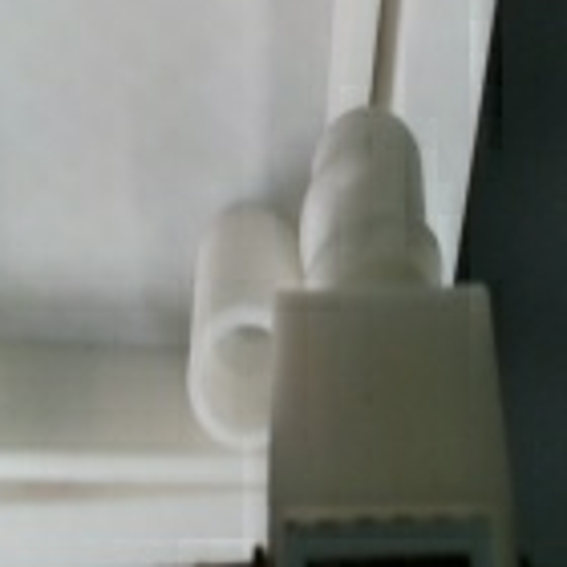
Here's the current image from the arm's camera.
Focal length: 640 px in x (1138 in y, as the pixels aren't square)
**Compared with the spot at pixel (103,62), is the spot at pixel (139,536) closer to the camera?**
no

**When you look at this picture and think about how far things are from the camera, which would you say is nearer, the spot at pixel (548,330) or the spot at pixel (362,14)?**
the spot at pixel (362,14)

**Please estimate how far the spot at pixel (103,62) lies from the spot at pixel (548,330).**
around 149 millimetres

